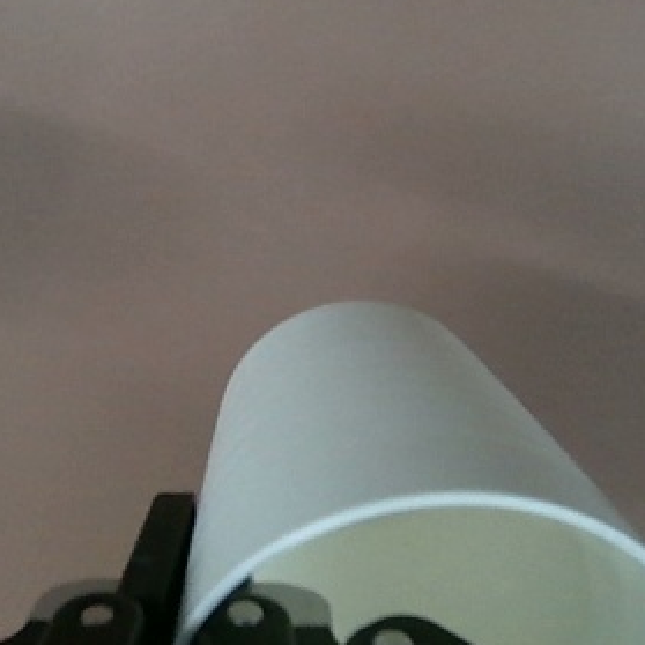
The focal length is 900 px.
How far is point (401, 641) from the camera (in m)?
0.111
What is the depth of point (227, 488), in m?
0.141
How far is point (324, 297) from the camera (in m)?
0.347
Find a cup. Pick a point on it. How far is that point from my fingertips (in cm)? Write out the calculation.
Where the fingertips would meet: at (196, 577), depth ≈ 16.4 cm
Cup: at (380, 477), depth ≈ 12.0 cm
Ahead = object depth − fingertip depth = 12.0 − 16.4 = -4.4 cm
Right of the fingertips ≈ 2.7 cm
Down from the fingertips ≈ -3.0 cm
Distance = √(ahead² + right² + down²) = √((-4.4)² + 2.7² + (-3.0)²) = 6.0 cm
